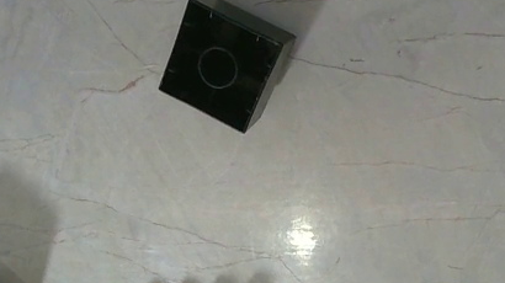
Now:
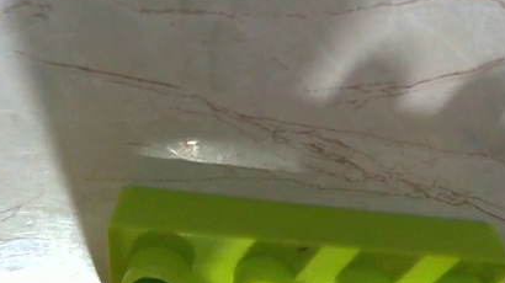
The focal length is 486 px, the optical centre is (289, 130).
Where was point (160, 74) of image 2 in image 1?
[128, 256]
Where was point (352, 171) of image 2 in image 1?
out of view
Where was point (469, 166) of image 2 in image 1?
out of view
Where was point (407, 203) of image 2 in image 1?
out of view
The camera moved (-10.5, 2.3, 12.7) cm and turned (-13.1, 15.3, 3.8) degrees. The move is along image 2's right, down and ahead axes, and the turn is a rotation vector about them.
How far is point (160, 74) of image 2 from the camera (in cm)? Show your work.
Match in image 1: (128, 256)
Lens distortion: small
Corrected for the turn = (128, 256) rotated by (13.1, -15.3, -3.8) degrees = (-18, 166)
Disparity in x = -18 - 160 = -178 px
Pixels from centre = -18 - 289 = -307 px
Depth = (focal length · move right - pixels from centre · move ahead) / disparity = (486 · (-10.5) - (-307) · 12.7) / (-178) = (-5103 - (-3898.9)) / (-178) = -1204.1 / (-178) = 6.8 cm
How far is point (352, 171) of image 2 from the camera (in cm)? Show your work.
Match in image 1: out of view, so can't triangulate
Depth ≈ 7.7 cm
